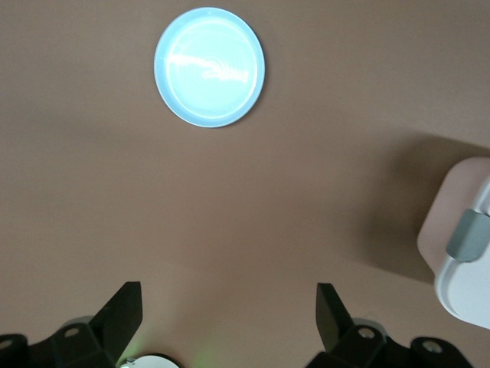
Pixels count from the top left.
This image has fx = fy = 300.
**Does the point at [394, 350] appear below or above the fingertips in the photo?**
Below

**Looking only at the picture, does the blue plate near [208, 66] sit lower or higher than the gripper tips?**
Higher

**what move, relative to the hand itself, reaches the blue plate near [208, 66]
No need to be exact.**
2 inches to the left; 9 inches up; 14 inches forward

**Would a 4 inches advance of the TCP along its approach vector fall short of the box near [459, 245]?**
Yes

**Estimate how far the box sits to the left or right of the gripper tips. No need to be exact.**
11 inches to the right

